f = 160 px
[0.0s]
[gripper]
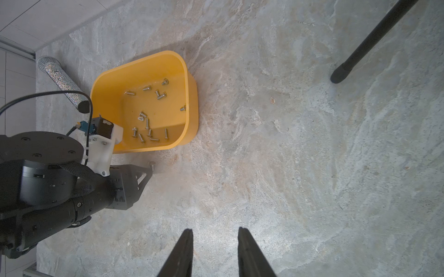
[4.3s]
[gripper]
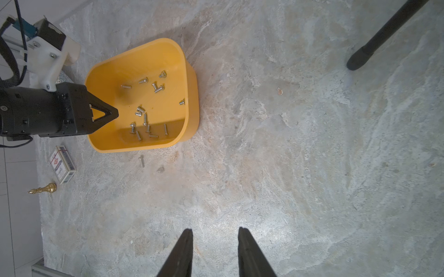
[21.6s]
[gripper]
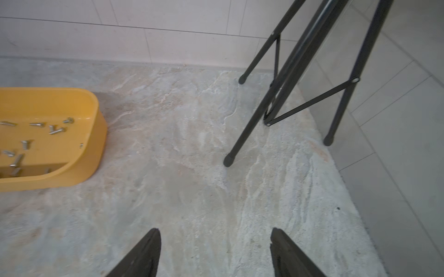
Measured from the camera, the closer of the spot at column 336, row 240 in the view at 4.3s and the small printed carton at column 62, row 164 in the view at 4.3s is the spot at column 336, row 240 in the view at 4.3s.
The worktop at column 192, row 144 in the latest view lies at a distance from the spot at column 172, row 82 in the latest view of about 19.0 cm.
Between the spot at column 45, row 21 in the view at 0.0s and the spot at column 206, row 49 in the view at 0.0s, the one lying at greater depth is the spot at column 45, row 21 in the view at 0.0s.
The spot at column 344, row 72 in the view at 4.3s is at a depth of 22.0 cm.
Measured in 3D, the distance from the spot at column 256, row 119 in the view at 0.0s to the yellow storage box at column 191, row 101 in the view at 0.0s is 12.2 cm.
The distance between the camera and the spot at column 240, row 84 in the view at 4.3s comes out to 27.3 cm.
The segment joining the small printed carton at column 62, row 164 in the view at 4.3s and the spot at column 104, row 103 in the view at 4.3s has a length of 32.2 cm.
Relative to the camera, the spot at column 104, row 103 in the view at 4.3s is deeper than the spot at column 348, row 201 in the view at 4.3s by 5.8 cm.
